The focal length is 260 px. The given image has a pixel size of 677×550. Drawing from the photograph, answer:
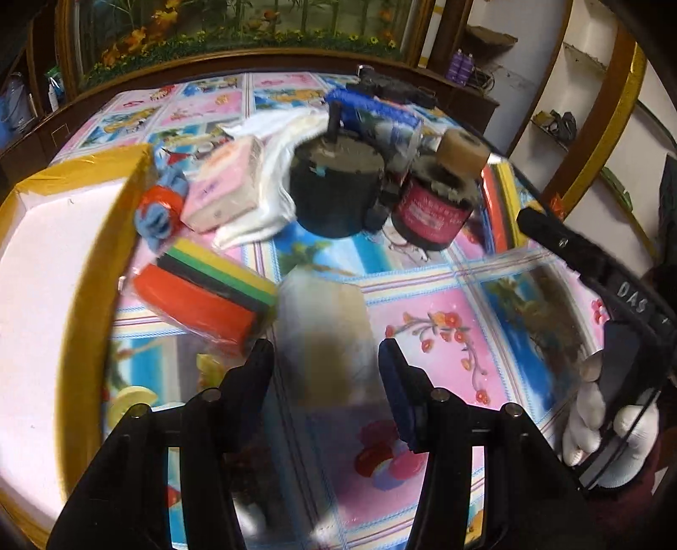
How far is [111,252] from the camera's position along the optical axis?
0.401 ft

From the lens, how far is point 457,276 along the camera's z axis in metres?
0.183

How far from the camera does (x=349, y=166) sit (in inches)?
5.76

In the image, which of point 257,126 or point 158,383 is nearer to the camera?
point 158,383

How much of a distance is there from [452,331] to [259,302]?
12.2cm

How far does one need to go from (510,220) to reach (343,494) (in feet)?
0.792

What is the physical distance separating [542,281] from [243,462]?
290 mm

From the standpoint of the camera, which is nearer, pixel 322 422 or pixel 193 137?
pixel 322 422

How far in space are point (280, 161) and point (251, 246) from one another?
0.060m

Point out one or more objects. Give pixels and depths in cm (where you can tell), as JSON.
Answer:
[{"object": "striped sponge pack", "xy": [211, 296], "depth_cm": 12.5}, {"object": "counter", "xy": [444, 270], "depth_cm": 18.4}, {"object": "yellow-rimmed white box", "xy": [55, 253]}, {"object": "yellow-edged box", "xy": [85, 169]}, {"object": "blurry white sponge", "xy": [326, 325], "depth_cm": 13.9}]

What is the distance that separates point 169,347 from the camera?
124mm

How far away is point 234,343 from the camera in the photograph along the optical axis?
0.390 feet

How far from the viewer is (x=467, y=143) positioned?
0.125m

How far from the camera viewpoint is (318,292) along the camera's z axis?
146 mm

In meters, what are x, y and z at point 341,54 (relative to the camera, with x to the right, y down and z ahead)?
(0.073, -1.064, 0.902)

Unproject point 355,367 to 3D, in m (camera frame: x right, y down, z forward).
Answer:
(0.016, 0.047, 0.131)

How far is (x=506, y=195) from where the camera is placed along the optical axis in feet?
0.605
